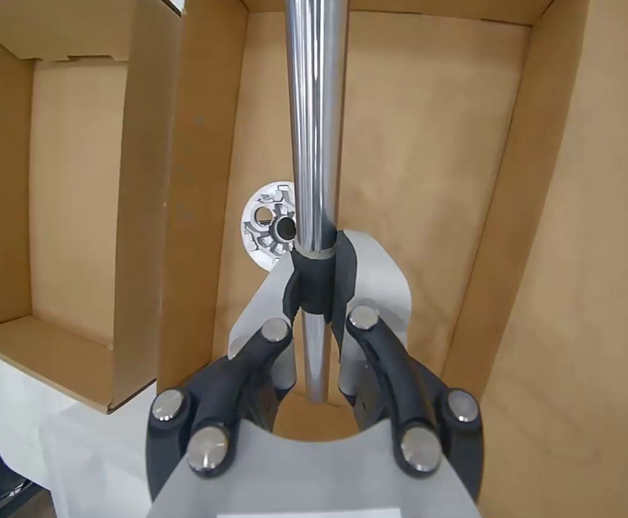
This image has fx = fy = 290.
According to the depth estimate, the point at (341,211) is 9.2 inches from the camera.
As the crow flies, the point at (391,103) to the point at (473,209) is 4.0 inches.
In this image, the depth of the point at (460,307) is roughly 8.7 inches.
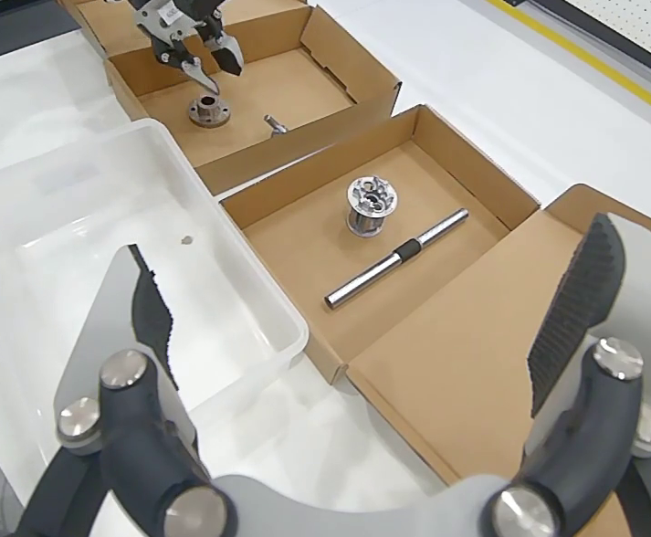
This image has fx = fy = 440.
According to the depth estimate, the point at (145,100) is 23.1 inches from the camera.
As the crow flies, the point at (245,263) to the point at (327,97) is 13.2 inches.
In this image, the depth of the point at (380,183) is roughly 19.7 inches.
